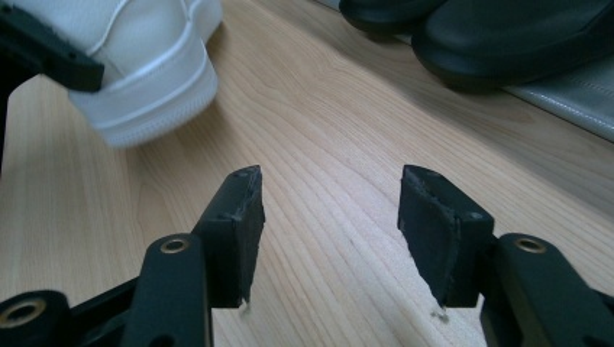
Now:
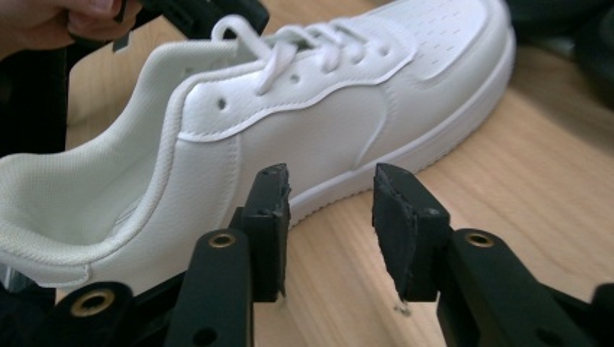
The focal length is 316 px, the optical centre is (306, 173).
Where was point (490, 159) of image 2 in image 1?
[361, 135]
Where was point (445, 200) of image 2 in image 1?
[324, 171]
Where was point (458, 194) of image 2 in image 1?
[334, 165]
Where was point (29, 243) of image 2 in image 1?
out of view
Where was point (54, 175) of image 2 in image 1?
out of view
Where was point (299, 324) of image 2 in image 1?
hidden
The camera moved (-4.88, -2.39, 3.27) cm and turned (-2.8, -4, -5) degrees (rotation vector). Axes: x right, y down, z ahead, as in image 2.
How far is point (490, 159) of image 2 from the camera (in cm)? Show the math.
Same point in image 1: (361, 135)
Lens distortion: small
Without the rotation = (361, 135) rotated by (2.8, 4, 5) degrees = (388, 125)
Shift in x = 388 - 490 = -102 px
Pixels from centre = 388 - 306 = 82 px
Depth = (focal length × move right - pixels from centre × move ahead) / shift = (316 × (-4.88) - 82 × 3.27) / (-102) = (-1542.08 - 268.14) / (-102) = -1810.22 / (-102) = 17.7 cm
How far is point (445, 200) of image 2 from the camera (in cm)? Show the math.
Same point in image 1: (324, 171)
Lens distortion: small
Without the rotation = (324, 171) rotated by (2.8, 4, 5) degrees = (347, 158)
Shift in x = 347 - 445 = -98 px
Pixels from centre = 347 - 306 = 41 px
Depth = (focal length × move right - pixels from centre × move ahead) / shift = (316 × (-4.88) - 41 × 3.27) / (-98) = (-1542.08 - 134.07) / (-98) = -1676.15 / (-98) = 17.1 cm
